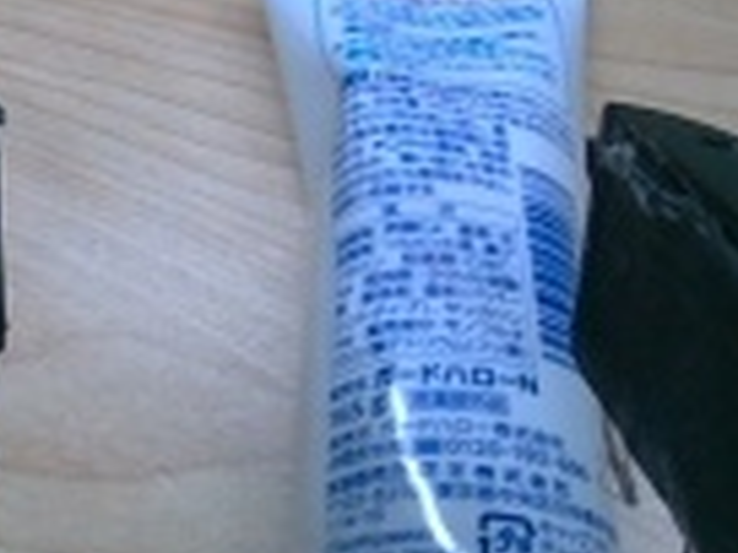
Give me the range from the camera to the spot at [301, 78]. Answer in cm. That's 19.1 cm.
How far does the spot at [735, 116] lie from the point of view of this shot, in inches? It's roughly 8.2 in from the lens.
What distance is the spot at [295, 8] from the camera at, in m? 0.194 m, roughly.
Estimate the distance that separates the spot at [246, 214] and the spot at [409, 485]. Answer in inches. Best guess: 2.9 in.
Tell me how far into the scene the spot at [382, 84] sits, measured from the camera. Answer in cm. It's about 17.2 cm away.
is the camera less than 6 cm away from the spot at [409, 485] No.
